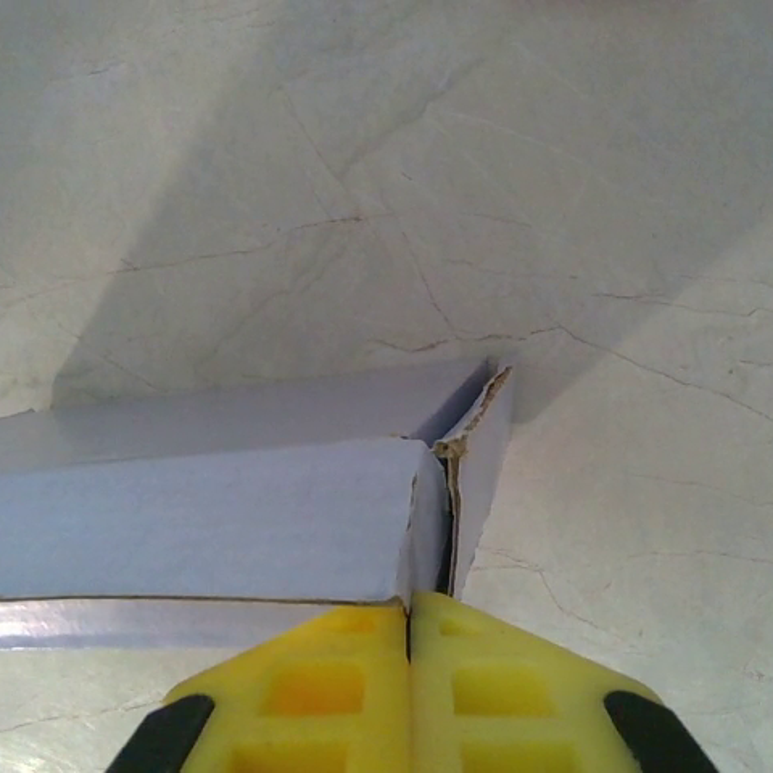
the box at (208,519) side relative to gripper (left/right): Left.
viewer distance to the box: 0.12 meters.
